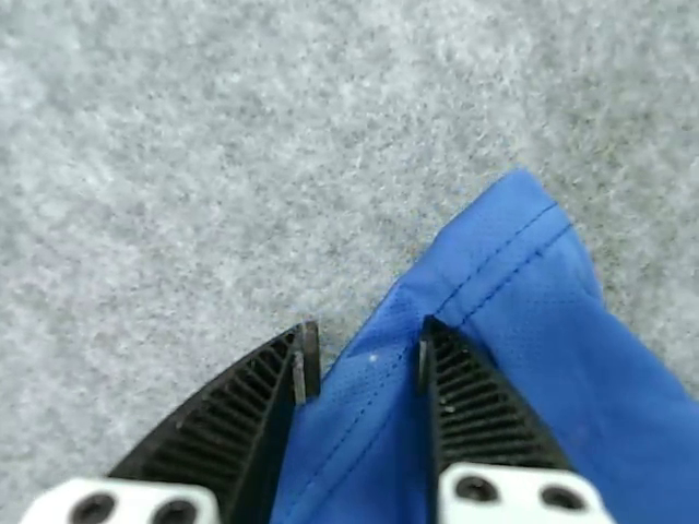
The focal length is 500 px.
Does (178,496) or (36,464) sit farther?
(36,464)

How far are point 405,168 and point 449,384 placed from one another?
5.1cm

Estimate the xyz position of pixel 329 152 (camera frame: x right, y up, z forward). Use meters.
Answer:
(-0.002, 0.024, 0.118)

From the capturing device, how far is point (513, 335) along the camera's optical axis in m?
0.116

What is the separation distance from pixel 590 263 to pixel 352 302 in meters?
0.057

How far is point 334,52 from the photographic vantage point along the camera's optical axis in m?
0.115

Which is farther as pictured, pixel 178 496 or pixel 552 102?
pixel 552 102

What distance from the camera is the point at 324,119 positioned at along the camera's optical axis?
11.7 centimetres

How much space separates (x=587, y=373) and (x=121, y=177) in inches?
4.64

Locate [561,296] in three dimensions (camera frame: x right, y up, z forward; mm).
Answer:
(51, -9, 114)

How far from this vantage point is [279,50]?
0.114 m

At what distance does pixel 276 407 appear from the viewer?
0.100 metres

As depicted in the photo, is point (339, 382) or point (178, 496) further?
point (339, 382)

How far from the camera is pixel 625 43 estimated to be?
0.119 metres

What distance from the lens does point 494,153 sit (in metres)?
0.120

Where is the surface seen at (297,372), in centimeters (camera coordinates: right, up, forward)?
(-0.9, -2.6, 11.2)

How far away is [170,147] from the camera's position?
11.5 centimetres

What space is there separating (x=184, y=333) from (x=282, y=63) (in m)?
0.068

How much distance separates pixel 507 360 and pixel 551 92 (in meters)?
0.065

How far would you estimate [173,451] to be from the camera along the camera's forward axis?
3.33 inches

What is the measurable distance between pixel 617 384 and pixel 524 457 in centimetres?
4.9
